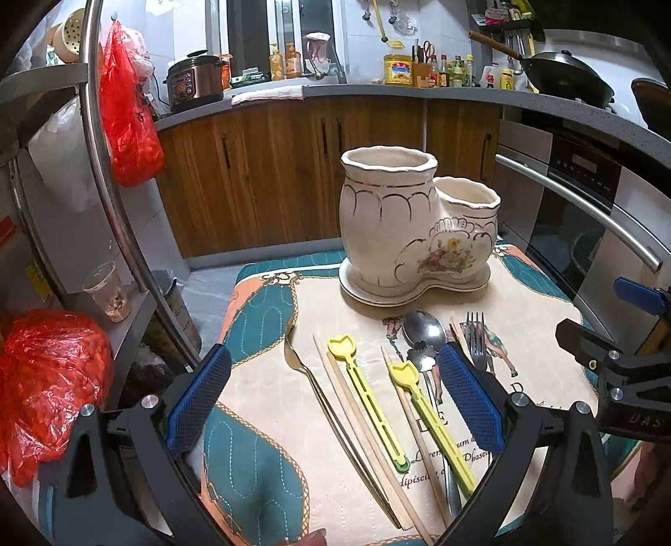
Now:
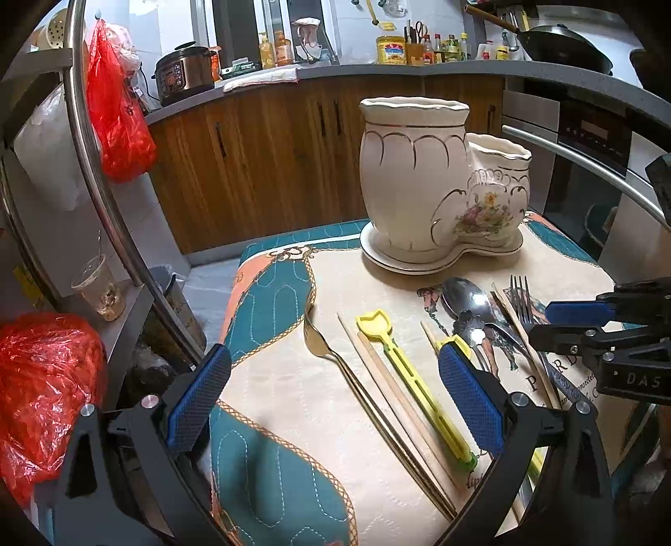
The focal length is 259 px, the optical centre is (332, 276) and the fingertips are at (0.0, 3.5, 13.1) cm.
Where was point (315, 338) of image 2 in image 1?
[291, 355]
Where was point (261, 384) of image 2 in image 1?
[248, 387]
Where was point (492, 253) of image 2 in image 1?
[456, 289]
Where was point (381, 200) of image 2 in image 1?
[354, 244]
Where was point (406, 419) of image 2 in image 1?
[356, 425]
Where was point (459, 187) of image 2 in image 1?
[420, 237]
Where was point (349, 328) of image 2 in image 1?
[321, 348]
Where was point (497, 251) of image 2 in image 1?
[461, 287]
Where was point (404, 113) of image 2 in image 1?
[374, 175]
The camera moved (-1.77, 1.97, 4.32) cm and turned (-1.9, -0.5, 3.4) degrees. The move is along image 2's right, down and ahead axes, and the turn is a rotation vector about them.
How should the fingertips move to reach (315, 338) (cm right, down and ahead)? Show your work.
In image 1: (291, 355)
Lens distortion: too large to triangulate
Depth ~ 19.0 cm
Right of the camera ~ -1.3 cm
Down from the camera ~ 4.7 cm
Offset = (right, down, depth) - fingertips = (-1.3, 4.7, 19.0) - (0.0, 3.5, 13.1) = (-1.3, 1.2, 5.9) cm
Between the fingers? no
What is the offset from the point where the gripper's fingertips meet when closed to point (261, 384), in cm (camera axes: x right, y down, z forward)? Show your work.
In image 1: (248, 387)
Lens distortion: too large to triangulate
Depth ~ 16.2 cm
Right of the camera ~ -4.9 cm
Down from the camera ~ 7.4 cm
Offset = (right, down, depth) - fingertips = (-4.9, 7.4, 16.2) - (0.0, 3.5, 13.1) = (-4.9, 3.9, 3.1) cm
Between the fingers? no
